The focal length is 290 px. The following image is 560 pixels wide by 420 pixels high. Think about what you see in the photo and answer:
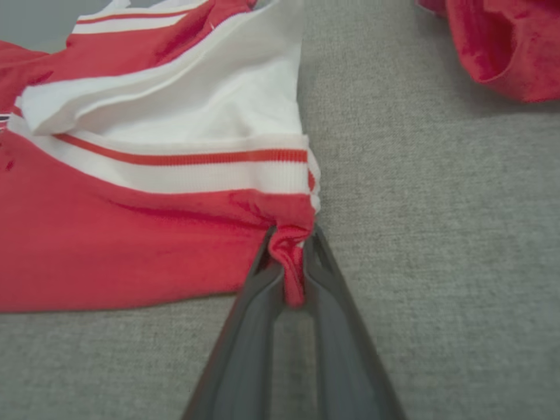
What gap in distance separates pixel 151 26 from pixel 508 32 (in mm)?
210

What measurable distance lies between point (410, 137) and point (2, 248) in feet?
0.591

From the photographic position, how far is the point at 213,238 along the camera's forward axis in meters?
0.105

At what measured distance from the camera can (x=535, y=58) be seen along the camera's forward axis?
10.2 centimetres

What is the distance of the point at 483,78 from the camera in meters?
0.107

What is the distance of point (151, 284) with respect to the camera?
0.338ft

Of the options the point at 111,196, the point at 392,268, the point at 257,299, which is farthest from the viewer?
the point at 111,196

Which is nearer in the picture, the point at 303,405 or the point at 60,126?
the point at 303,405

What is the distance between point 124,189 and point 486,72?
150 millimetres

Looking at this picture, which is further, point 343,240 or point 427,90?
point 427,90

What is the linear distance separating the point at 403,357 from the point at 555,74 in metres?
0.118

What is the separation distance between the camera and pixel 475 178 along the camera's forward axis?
0.102 metres

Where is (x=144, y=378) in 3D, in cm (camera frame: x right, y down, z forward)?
(-4.3, 5.4, 9.1)

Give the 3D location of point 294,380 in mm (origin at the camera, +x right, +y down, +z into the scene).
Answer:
(4, 49, 82)

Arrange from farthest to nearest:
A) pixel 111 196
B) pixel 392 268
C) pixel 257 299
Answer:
pixel 111 196 > pixel 392 268 > pixel 257 299

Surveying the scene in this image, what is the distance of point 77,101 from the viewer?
0.116 m

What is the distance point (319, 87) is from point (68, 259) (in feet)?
0.445

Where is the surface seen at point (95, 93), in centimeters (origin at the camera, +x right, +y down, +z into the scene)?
(-7.6, -4.8, 11.7)

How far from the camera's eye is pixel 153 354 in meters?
0.094

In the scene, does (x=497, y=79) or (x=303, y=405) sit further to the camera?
(x=497, y=79)

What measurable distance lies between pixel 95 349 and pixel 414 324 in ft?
0.348

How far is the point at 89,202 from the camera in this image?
12.2cm

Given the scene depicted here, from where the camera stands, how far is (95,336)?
0.332ft
